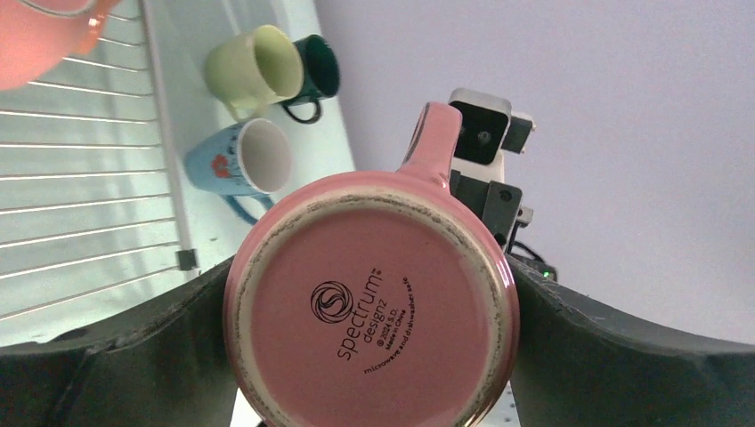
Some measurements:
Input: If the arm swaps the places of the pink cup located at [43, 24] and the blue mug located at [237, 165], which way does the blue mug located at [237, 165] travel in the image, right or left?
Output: Left.
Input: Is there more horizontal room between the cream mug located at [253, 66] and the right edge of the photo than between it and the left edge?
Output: Yes.
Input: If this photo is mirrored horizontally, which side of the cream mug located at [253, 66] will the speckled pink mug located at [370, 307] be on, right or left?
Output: Left.
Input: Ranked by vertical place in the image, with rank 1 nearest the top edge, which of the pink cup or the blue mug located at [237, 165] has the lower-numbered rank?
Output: The pink cup.
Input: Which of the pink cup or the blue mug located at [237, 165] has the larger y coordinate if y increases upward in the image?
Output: The pink cup.
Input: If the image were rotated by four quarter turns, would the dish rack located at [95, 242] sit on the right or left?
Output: Left.
